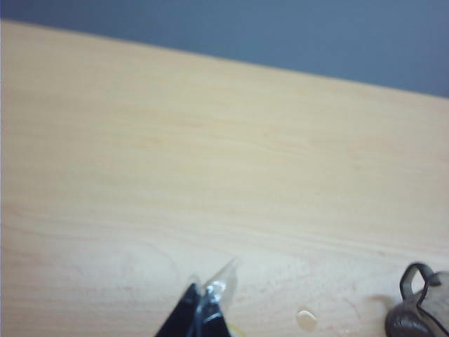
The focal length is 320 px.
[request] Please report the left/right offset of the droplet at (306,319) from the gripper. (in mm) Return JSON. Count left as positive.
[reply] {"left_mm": -70}
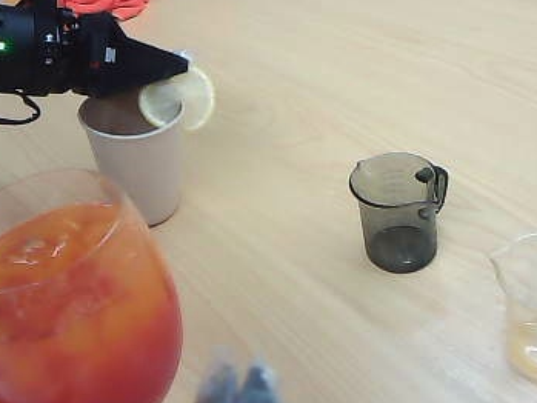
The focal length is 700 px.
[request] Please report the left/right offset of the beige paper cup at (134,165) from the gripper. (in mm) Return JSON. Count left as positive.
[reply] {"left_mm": 125}
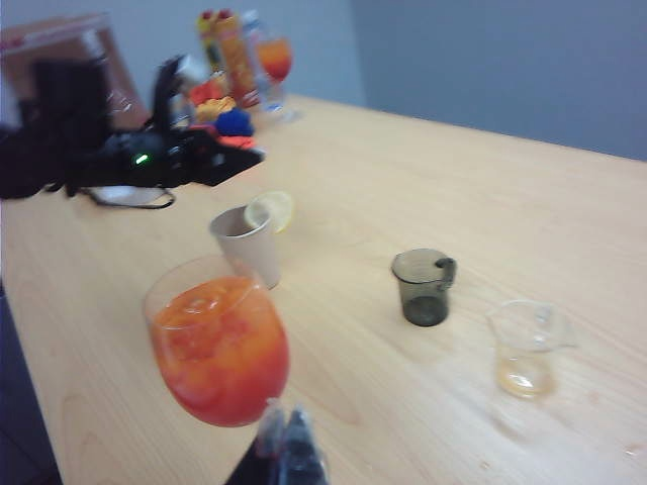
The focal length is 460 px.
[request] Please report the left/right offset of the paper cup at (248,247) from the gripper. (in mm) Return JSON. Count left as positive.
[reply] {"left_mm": 91}
